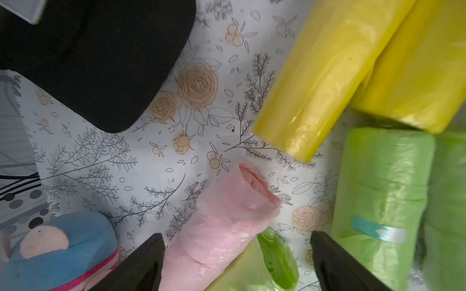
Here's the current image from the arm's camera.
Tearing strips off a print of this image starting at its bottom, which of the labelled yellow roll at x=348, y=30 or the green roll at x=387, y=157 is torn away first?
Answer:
the green roll
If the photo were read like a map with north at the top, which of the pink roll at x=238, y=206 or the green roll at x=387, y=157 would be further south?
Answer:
the pink roll
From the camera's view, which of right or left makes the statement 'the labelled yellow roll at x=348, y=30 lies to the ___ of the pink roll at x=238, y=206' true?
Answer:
right
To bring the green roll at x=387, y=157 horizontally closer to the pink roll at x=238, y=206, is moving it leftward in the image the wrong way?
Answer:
no
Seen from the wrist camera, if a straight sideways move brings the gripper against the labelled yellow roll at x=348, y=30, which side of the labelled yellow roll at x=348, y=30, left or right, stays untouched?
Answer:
right
